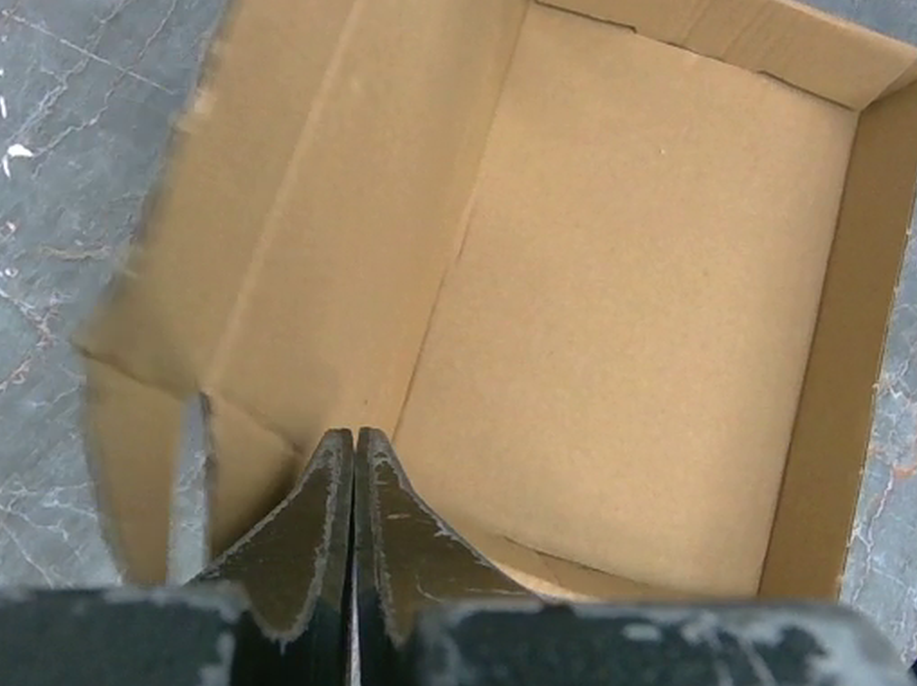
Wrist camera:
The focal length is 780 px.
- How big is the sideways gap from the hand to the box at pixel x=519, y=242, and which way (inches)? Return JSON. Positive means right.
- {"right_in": 2.2}
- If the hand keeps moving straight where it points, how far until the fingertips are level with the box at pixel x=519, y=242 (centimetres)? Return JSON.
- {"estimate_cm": 11.8}
